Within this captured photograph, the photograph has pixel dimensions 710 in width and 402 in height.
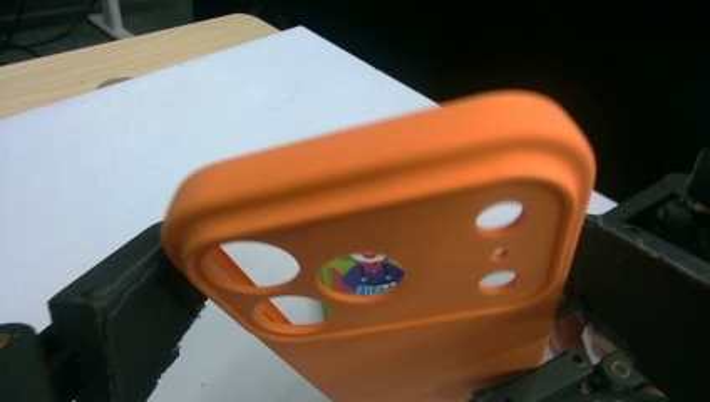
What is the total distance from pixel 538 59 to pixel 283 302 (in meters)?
0.59

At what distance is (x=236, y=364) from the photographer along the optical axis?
19.3cm

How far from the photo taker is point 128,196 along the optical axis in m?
0.24

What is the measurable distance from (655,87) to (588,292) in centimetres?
59.7

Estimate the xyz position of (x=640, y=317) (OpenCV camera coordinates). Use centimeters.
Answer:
(5.3, 2.2, 6.7)

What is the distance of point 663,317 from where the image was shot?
0.06 metres

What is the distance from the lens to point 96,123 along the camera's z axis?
278mm

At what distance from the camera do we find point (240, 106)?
0.34 m

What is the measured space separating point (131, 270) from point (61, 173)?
23.9 cm

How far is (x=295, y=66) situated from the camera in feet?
1.36

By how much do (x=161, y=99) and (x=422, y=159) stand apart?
329mm

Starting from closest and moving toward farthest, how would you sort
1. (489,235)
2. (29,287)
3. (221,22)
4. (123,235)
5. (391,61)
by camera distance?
(489,235)
(29,287)
(123,235)
(221,22)
(391,61)

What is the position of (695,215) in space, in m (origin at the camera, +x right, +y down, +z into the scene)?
(0.124, 0.005, 0.130)

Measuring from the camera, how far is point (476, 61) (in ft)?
2.18

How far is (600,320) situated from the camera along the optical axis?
0.245 feet

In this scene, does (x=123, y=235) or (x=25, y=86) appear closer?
(x=123, y=235)

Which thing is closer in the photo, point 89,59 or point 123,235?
point 123,235
